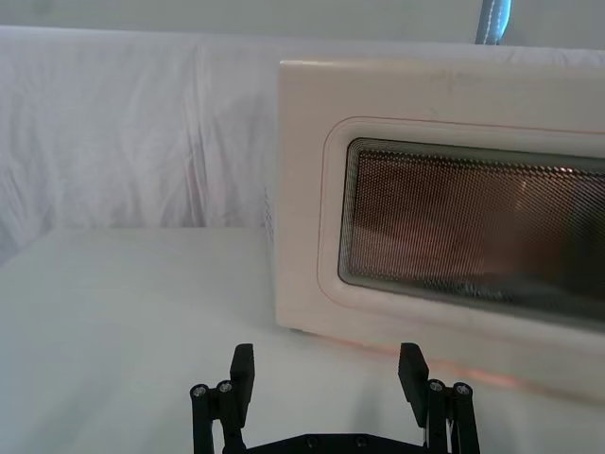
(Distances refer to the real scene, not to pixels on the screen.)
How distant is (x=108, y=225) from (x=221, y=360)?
44.1 cm

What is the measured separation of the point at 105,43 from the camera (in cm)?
57.7

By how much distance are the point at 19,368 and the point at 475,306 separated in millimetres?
401

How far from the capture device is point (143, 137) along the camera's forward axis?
2.048 feet

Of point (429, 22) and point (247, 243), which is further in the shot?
point (429, 22)

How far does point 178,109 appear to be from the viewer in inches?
24.23

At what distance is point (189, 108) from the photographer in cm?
61.7

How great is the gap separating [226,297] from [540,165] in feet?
1.107

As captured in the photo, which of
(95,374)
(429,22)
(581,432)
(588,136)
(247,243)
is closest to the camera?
(588,136)

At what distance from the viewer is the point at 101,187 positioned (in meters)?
0.645

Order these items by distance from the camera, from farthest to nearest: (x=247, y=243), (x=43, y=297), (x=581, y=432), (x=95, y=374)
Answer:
(x=247, y=243) → (x=43, y=297) → (x=95, y=374) → (x=581, y=432)

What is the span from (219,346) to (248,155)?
0.378 meters

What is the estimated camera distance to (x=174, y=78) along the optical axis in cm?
59.9

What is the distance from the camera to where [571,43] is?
0.891 meters

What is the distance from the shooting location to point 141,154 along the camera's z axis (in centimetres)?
63.3

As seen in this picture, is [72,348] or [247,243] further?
[247,243]

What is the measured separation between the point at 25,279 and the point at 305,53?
51.5 centimetres

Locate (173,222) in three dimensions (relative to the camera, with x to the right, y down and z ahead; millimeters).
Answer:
(-240, -10, 682)

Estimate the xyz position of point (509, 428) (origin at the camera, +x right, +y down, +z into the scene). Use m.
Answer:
(0.159, 0.156, 0.287)

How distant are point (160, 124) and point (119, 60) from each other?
111 millimetres

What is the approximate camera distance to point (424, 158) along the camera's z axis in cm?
28.3

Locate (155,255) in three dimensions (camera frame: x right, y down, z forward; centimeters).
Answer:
(-21.1, 3.9, 52.6)

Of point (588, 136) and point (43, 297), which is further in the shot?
point (43, 297)
